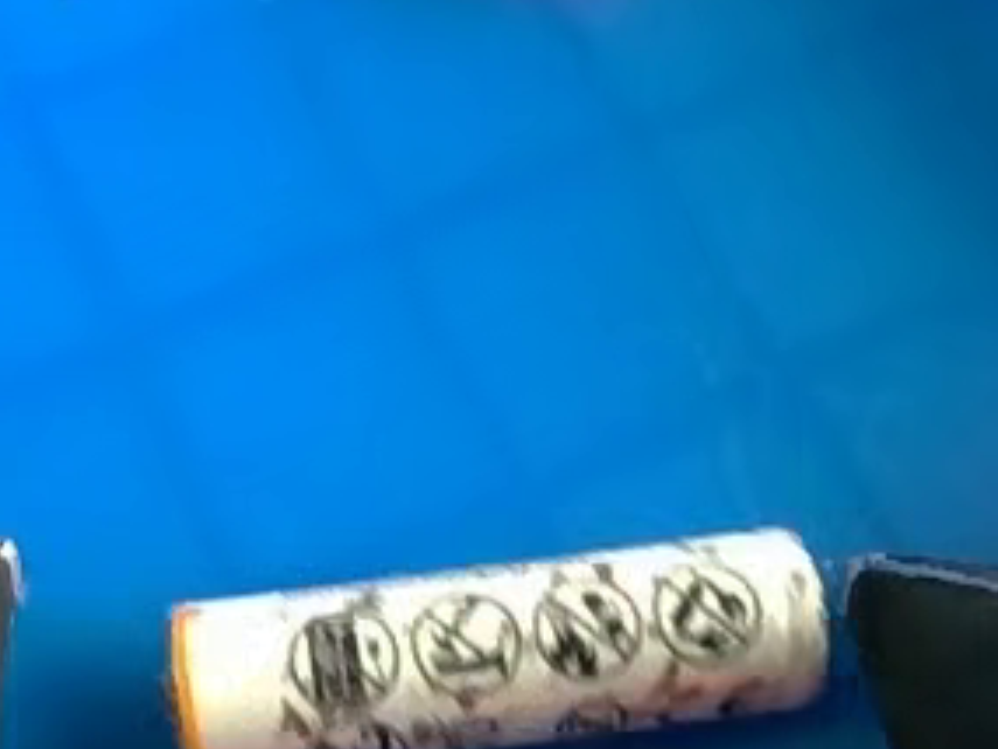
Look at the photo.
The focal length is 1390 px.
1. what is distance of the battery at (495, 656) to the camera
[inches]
4 inches
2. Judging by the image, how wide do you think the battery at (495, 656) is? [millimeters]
14 millimeters
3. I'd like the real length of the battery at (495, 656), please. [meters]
0.05 meters
